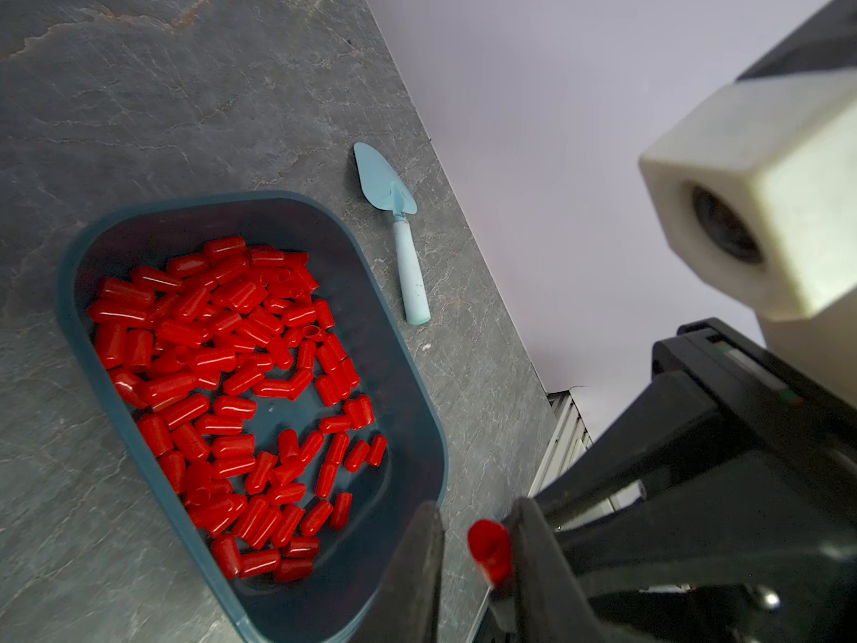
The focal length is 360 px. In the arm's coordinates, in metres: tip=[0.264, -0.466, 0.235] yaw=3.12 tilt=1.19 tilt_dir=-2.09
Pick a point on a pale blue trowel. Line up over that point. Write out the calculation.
Pale blue trowel: pixel (410, 268)
Where the gripper would land: (209, 522)
Error right in the image ≈ 0.113 m
Error up in the image ≈ 0.217 m
Image right, in the arm's axes = (cos(yaw), sin(yaw)) = (cos(3.12), sin(3.12)) = (-1.000, 0.022)
Image up, in the arm's axes = (-sin(yaw), cos(yaw)) = (-0.022, -1.000)
Move = error right × image right + error up × image up = 0.113 × (-1.000, 0.022) + 0.217 × (-0.022, -1.000) = (-0.118, -0.215) m
New position = tip + move = (0.264, -0.466) + (-0.118, -0.215) = (0.146, -0.681) m
Length of the move = √((-0.118)² + (-0.215)²) = 0.245 m
Lined up to begin with (within 0.02 m)? 0.245 ≥ 0.02, so no
